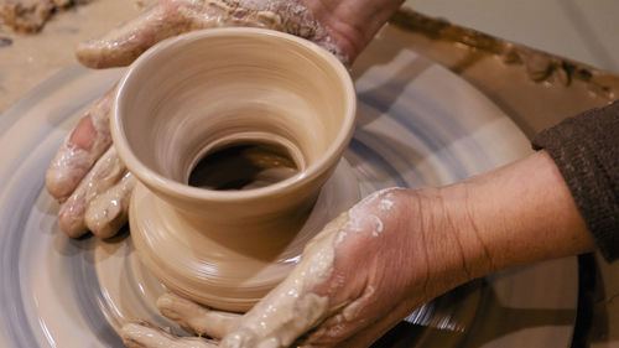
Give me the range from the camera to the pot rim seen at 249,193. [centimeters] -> 45.2
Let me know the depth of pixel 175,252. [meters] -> 0.520
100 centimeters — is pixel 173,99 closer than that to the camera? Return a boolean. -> true
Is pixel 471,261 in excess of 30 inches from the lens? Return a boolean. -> false
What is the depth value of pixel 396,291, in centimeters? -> 48.5
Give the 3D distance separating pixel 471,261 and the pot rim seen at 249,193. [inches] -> 5.4
